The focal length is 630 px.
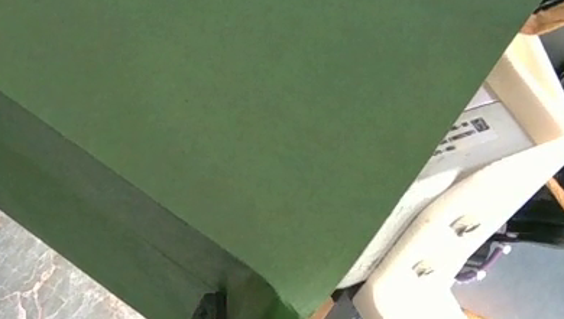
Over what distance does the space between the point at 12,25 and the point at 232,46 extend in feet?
0.128

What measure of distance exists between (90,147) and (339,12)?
0.156ft

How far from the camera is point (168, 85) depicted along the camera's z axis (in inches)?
4.05

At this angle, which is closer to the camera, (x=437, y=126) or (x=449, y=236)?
(x=437, y=126)

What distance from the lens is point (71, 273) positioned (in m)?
0.336

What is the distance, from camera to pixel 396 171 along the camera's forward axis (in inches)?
4.05

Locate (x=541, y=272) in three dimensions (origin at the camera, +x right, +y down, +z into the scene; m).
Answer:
(0.274, 0.121, 0.677)

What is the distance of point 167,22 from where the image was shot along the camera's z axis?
108 millimetres

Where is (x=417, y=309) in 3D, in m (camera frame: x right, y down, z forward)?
(0.031, 0.035, 0.144)

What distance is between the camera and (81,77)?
10.4 cm

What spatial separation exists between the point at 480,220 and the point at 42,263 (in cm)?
26.1

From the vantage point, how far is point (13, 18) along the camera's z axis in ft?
0.357

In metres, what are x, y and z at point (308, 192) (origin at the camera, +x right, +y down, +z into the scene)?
(0.004, 0.005, 0.097)

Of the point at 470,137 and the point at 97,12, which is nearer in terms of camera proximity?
the point at 97,12

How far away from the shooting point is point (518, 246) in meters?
0.645

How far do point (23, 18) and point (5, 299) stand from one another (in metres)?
0.247

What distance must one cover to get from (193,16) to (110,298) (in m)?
0.278

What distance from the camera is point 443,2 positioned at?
11.4cm

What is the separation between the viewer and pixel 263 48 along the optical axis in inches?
4.18
